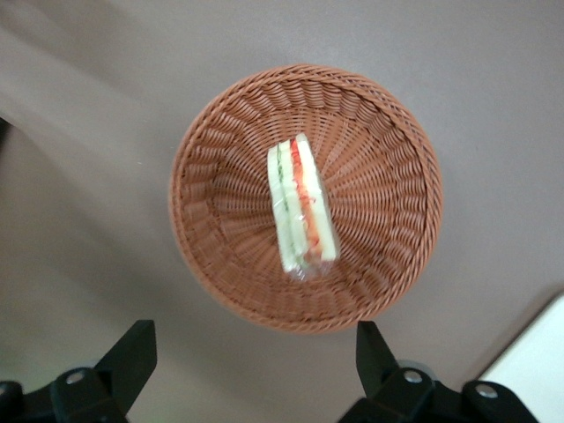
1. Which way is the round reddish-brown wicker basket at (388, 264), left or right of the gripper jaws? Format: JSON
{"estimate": "right"}
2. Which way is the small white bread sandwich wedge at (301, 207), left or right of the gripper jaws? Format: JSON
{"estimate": "right"}
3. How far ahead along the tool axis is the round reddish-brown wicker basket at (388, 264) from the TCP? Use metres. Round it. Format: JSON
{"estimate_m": 0.22}
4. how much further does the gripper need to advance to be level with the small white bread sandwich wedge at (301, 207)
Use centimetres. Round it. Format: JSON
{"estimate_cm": 16}
